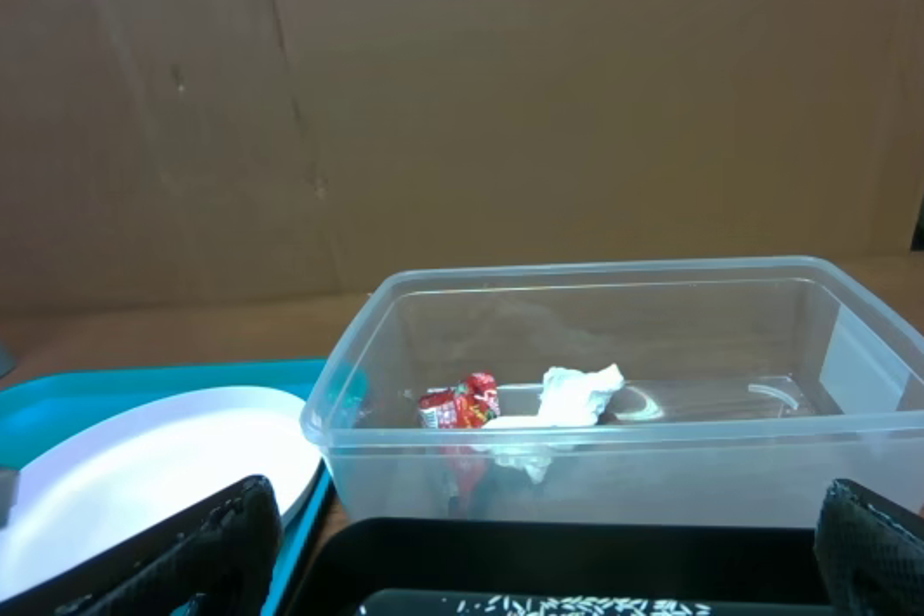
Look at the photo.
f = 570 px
Operator: How far would the fingers have to move in a straight line to touch the plate at [146, 462]?
A) 21 cm
B) 39 cm
Robot: B
